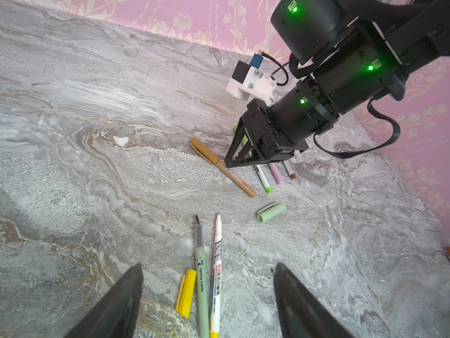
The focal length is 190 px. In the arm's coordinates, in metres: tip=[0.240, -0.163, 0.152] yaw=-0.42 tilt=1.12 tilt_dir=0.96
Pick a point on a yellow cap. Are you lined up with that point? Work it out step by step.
Yellow cap: pixel (186, 293)
Spot straight below the gripper: (159, 294)
Gap right in the image: about 0.027 m
Gap up in the image: about 0.000 m
Image right, in the arm's axes = (cos(yaw), sin(yaw)) = (cos(-0.42), sin(-0.42)) = (0.913, -0.408)
Image up, in the arm's axes = (-sin(yaw), cos(yaw)) = (0.408, 0.913)
Move = gap right * image right + gap up * image up = 0.027 * (0.913, -0.408) + 0.000 * (0.408, 0.913) = (0.025, -0.011) m
New position = tip + move = (0.240, -0.163) + (0.025, -0.011) = (0.265, -0.174) m
Distance to move = sqrt(0.025^2 + (-0.011)^2) = 0.027 m
Lined up (within 0.02 m)? 0.027 >= 0.02, so no
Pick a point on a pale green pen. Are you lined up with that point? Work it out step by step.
Pale green pen: pixel (201, 278)
Spot straight below the gripper: (159, 294)
Gap right in the image: about 0.045 m
Gap up in the image: about 0.015 m
Image right, in the arm's axes = (cos(yaw), sin(yaw)) = (cos(-0.42), sin(-0.42)) = (0.913, -0.408)
Image up, in the arm's axes = (-sin(yaw), cos(yaw)) = (0.408, 0.913)
Move = gap right * image right + gap up * image up = 0.045 * (0.913, -0.408) + 0.015 * (0.408, 0.913) = (0.047, -0.005) m
New position = tip + move = (0.240, -0.163) + (0.047, -0.005) = (0.287, -0.168) m
Distance to move = sqrt(0.047^2 + (-0.005)^2) = 0.047 m
Lined up (within 0.02 m)? 0.047 >= 0.02, so no
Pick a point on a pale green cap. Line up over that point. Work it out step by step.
Pale green cap: pixel (270, 212)
Spot straight below the gripper: (159, 294)
Gap right in the image: about 0.157 m
Gap up in the image: about 0.102 m
Image right, in the arm's axes = (cos(yaw), sin(yaw)) = (cos(-0.42), sin(-0.42)) = (0.913, -0.408)
Image up, in the arm's axes = (-sin(yaw), cos(yaw)) = (0.408, 0.913)
Move = gap right * image right + gap up * image up = 0.157 * (0.913, -0.408) + 0.102 * (0.408, 0.913) = (0.185, 0.029) m
New position = tip + move = (0.240, -0.163) + (0.185, 0.029) = (0.425, -0.134) m
Distance to move = sqrt(0.185^2 + 0.029^2) = 0.187 m
Already lined up (within 0.02 m)? 0.187 >= 0.02, so no
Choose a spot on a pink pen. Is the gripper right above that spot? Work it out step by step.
Pink pen: pixel (274, 174)
Spot straight below the gripper: (159, 294)
Gap right in the image: about 0.188 m
Gap up in the image: about 0.178 m
Image right, in the arm's axes = (cos(yaw), sin(yaw)) = (cos(-0.42), sin(-0.42)) = (0.913, -0.408)
Image up, in the arm's axes = (-sin(yaw), cos(yaw)) = (0.408, 0.913)
Move = gap right * image right + gap up * image up = 0.188 * (0.913, -0.408) + 0.178 * (0.408, 0.913) = (0.244, 0.086) m
New position = tip + move = (0.240, -0.163) + (0.244, 0.086) = (0.484, -0.077) m
Distance to move = sqrt(0.244^2 + 0.086^2) = 0.259 m
Lined up (within 0.02 m)? 0.259 >= 0.02, so no
